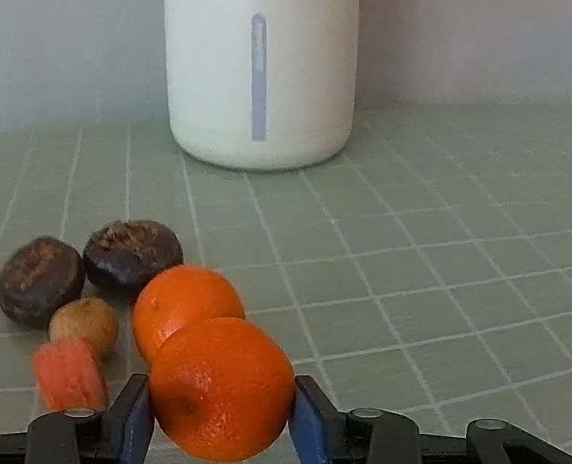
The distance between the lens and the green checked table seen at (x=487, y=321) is 243 mm.
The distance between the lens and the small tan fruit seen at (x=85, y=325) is 196 mm.
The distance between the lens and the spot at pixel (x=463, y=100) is 512 mm.
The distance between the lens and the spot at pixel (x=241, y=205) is 325 mm.
